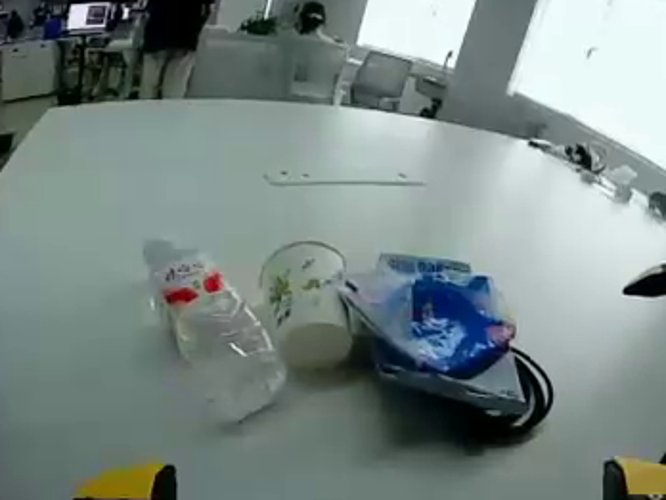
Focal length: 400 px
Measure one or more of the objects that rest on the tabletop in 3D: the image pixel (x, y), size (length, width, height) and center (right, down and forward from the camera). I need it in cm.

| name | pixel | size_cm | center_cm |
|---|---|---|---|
| clear plastic bottle | [232, 357] | [15.8, 4.3, 5.5] | [-10.1, 4.8, 27.8] |

